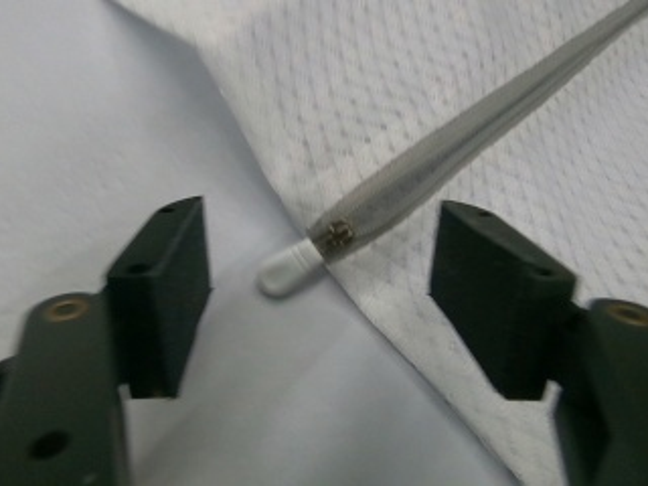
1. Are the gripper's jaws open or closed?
The jaws are open, with a gap between them.
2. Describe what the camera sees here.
Two dark gripper fingers reach in from the left and right over a smooth, pale surface. A white textured material covers the upper right, and a long grey strip with a rounded white tip lies across it. The tip pokes out past the edge of the textured material.
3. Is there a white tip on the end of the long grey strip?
Yes, the strip ends in a rounded white tip.
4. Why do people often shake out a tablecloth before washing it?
They shake it to get rid of crumbs and loose dirt.
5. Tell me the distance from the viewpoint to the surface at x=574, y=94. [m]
0.184 m
